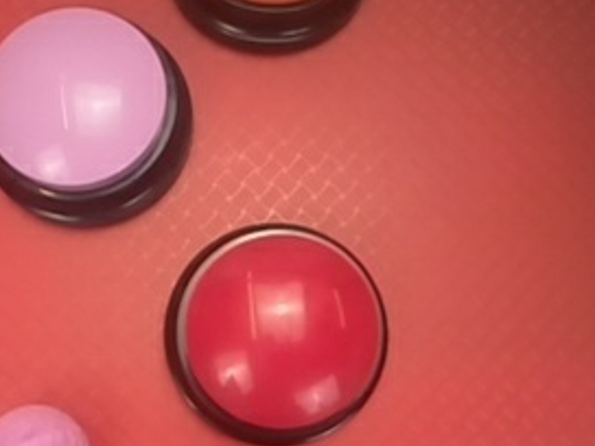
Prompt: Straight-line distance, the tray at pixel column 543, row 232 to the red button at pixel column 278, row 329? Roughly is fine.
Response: ~128 millimetres

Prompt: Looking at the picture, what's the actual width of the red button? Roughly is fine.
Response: ~80 millimetres

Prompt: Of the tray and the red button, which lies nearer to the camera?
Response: the red button

